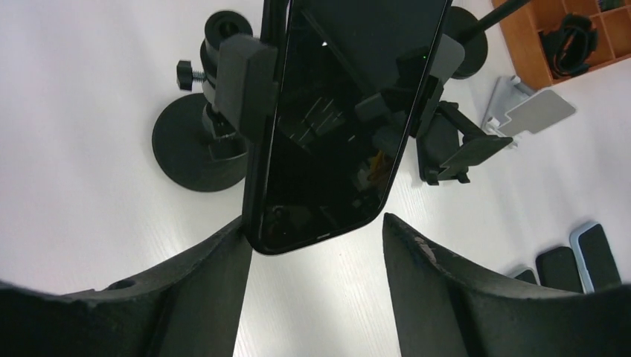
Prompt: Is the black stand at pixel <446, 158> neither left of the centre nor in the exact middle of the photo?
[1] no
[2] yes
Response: [2]

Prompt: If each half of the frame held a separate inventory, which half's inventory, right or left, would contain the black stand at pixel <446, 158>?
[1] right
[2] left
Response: [1]

